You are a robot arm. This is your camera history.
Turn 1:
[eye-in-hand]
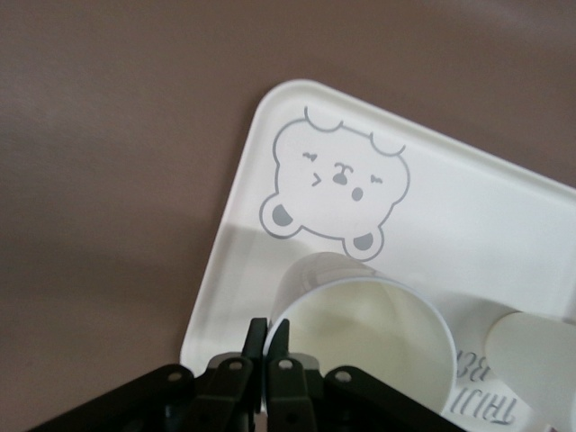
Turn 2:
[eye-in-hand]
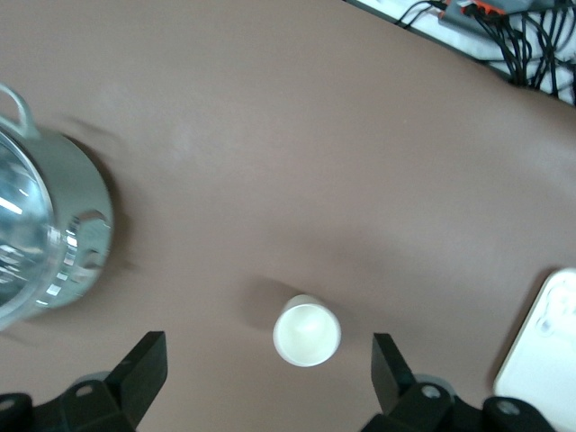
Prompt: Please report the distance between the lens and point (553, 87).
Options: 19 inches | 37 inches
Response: 19 inches

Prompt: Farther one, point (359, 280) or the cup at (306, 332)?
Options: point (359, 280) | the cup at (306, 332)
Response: point (359, 280)

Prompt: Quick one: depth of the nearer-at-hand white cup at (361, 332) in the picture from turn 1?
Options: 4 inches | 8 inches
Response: 8 inches

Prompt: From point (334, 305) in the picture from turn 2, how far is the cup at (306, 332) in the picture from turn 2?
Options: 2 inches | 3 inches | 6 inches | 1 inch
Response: 3 inches

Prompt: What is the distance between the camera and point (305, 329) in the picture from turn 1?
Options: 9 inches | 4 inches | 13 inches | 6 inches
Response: 9 inches

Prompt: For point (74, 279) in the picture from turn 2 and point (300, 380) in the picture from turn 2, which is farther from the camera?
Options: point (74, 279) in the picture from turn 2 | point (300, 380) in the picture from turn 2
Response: point (300, 380) in the picture from turn 2

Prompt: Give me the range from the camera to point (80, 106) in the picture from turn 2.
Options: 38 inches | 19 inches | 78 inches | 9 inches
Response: 19 inches

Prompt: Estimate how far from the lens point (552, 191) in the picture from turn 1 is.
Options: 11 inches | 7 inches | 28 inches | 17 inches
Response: 11 inches

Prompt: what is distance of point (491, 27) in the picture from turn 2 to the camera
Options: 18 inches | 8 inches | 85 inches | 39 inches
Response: 18 inches

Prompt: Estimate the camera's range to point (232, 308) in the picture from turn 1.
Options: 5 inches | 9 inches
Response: 9 inches

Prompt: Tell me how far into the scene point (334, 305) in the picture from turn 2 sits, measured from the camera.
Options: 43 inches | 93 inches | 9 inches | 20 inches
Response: 20 inches

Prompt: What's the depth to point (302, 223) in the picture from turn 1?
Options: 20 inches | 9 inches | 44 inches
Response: 9 inches

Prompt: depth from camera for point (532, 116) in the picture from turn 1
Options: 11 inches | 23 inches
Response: 11 inches

